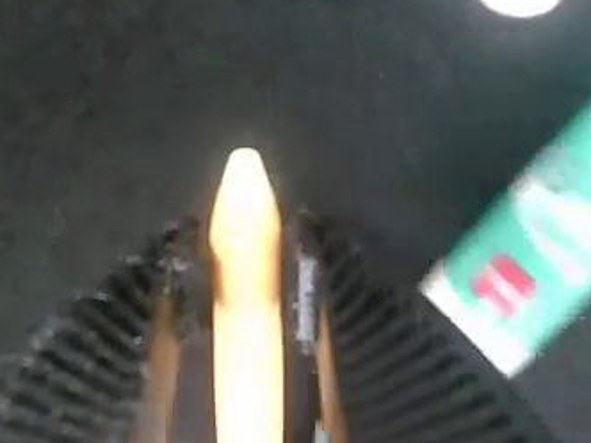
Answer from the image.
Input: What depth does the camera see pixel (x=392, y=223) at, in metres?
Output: Approximately 0.144 m.
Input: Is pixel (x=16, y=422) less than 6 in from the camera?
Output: Yes.
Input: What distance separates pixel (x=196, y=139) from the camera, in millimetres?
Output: Around 136 mm.
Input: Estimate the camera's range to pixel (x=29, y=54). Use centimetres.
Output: 12.8 cm.
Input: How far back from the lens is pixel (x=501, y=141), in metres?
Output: Pixel (x=501, y=141) sits about 0.134 m away.
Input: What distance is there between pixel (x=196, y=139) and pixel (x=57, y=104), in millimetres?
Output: Around 24 mm, point to point.
